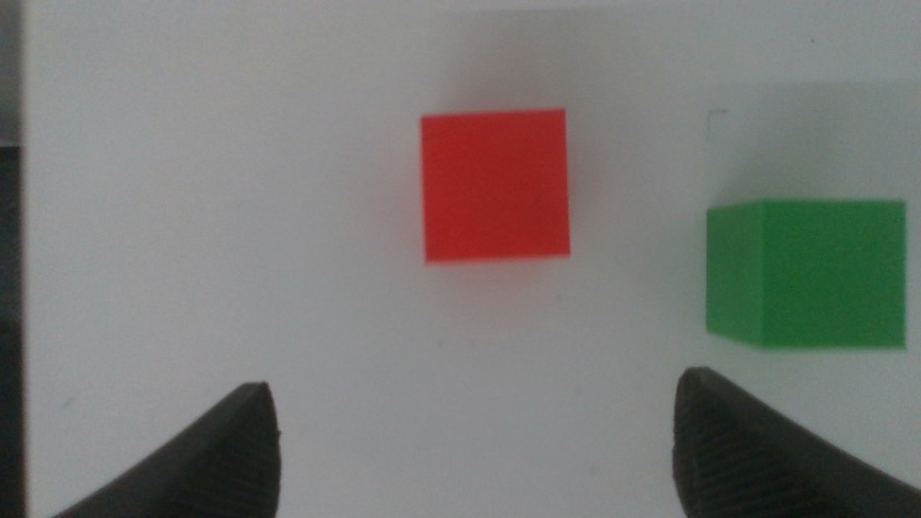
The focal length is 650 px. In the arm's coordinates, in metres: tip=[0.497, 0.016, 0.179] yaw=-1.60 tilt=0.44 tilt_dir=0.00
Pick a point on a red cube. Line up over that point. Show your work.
Red cube: pixel (497, 184)
Spot straight below the gripper: (482, 348)
Error right in the image ≈ 0.007 m
Error up in the image ≈ 0.059 m
Image right, in the arm's axes = (cos(yaw), sin(yaw)) = (cos(-1.60), sin(-1.60)) = (-0.029, -1.000)
Image up, in the arm's axes = (-sin(yaw), cos(yaw)) = (1.000, -0.029)
Move = error right × image right + error up × image up = 0.007 × (-0.029, -1.000) + 0.059 × (1.000, -0.029) = (0.059, -0.009) m
Target = tip + move = (0.497, 0.016) + (0.059, -0.009) = (0.556, 0.007) m
Length of the move = √(0.059² + (-0.009)²) = 0.060 m
Lined up already (within 0.02 m)? 0.060 ≥ 0.02, so no
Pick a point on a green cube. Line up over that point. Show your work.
Green cube: pixel (806, 271)
Spot straight below the gripper: (482, 348)
Error right in the image ≈ 0.110 m
Error up in the image ≈ 0.026 m
Image right, in the arm's axes = (cos(yaw), sin(yaw)) = (cos(-1.60), sin(-1.60)) = (-0.029, -1.000)
Image up, in the arm's axes = (-sin(yaw), cos(yaw)) = (1.000, -0.029)
Move = error right × image right + error up × image up = 0.110 × (-0.029, -1.000) + 0.026 × (1.000, -0.029) = (0.023, -0.111) m
Target = tip + move = (0.497, 0.016) + (0.023, -0.111) = (0.520, -0.095) m
Length of the move = √(0.023² + (-0.111)²) = 0.113 m
Lined up already (within 0.02 m)? 0.113 ≥ 0.02, so no
